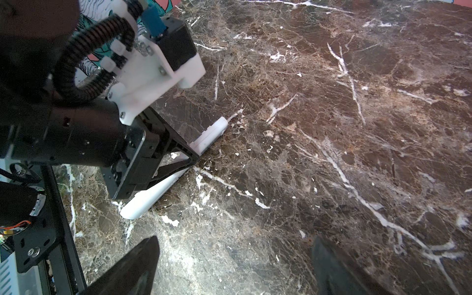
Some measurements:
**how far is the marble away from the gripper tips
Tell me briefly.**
The straight-line distance between the gripper tips and the marble is 200 millimeters.

